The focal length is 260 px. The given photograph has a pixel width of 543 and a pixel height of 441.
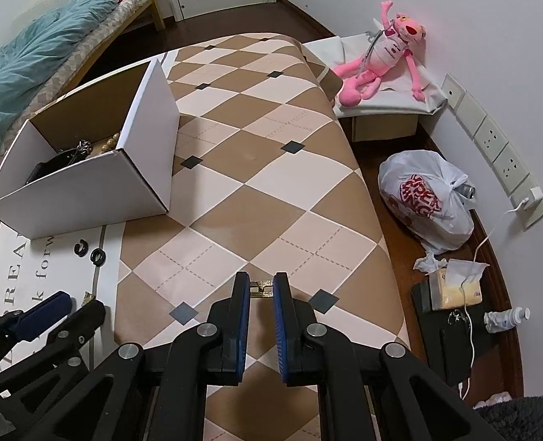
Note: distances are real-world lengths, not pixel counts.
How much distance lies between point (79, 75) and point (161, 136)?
33.14 inches

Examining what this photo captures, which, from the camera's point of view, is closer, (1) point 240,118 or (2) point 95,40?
(1) point 240,118

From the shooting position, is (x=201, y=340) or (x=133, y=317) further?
(x=133, y=317)

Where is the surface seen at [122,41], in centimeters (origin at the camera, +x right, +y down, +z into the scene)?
(-137.8, -167.8, 164.3)

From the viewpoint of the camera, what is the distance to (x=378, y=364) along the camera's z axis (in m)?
0.068

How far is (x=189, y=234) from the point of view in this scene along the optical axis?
0.169 meters

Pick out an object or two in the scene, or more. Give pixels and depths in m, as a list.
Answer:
- round table (263, 190): 0.181 m
- white plastic bag (427, 198): 0.470 m
- pink plush toy (383, 53): 0.585 m

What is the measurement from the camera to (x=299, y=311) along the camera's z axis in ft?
0.309

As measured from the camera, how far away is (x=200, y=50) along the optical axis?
0.313 metres

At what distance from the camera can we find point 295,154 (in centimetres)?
19.5

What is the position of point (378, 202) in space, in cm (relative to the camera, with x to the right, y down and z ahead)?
(30.2, -4.9, 67.4)

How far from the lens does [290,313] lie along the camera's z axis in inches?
3.59

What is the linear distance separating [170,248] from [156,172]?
0.053 meters

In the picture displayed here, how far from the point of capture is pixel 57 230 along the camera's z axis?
0.561 ft

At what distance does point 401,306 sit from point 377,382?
3.46 inches

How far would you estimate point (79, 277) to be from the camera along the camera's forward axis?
157 millimetres

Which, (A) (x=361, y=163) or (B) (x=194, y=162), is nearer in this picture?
(B) (x=194, y=162)

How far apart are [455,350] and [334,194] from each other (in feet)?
1.923
